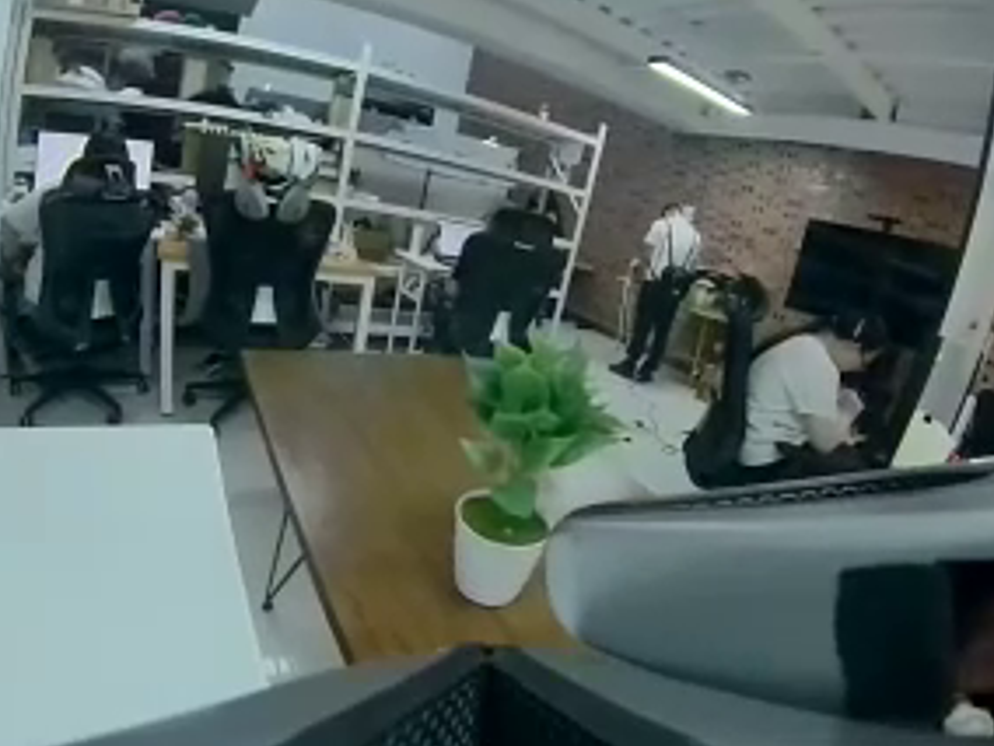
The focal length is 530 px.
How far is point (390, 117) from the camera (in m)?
3.585
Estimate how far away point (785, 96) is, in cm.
396.0
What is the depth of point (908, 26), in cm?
234.0
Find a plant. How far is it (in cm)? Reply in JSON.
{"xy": [537, 404], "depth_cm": 49.4}
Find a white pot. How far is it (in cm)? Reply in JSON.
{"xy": [488, 572], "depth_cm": 53.8}
